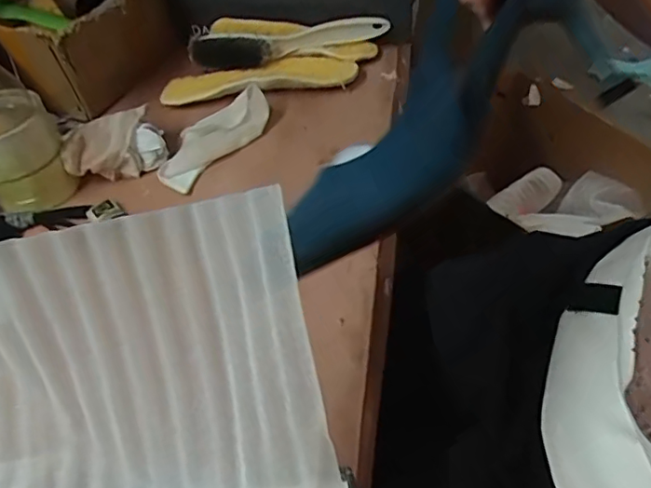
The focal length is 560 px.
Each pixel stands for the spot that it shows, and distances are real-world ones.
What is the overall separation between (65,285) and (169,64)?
57.5cm

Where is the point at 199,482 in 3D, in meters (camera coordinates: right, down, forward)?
(-0.055, 0.104, 0.241)

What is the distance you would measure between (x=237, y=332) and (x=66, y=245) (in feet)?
0.258

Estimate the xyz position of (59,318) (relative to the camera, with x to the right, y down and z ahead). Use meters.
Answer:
(-0.116, 0.032, 0.241)

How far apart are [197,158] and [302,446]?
389 millimetres

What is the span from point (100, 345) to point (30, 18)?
530 millimetres

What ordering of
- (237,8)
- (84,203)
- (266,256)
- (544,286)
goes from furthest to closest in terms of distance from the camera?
(237,8)
(84,203)
(544,286)
(266,256)

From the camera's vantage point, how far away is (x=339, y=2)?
672 mm

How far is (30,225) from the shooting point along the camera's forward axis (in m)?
0.520

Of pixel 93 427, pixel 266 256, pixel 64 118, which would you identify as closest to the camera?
pixel 266 256

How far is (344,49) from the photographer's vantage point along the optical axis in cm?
65.5

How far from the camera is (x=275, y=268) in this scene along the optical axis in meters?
0.223

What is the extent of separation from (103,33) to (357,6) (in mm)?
292

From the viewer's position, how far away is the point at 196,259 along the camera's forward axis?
0.234 metres

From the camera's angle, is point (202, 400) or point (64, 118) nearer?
point (202, 400)

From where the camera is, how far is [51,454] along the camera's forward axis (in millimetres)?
256

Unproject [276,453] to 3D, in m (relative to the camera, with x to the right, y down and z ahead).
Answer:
(-0.021, 0.087, 0.232)

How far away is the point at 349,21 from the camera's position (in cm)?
65.3

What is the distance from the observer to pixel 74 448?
25.6cm

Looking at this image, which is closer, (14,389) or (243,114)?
(14,389)

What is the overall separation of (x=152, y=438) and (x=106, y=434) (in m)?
0.024

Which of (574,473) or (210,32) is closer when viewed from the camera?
(574,473)

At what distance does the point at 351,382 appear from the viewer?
384 mm
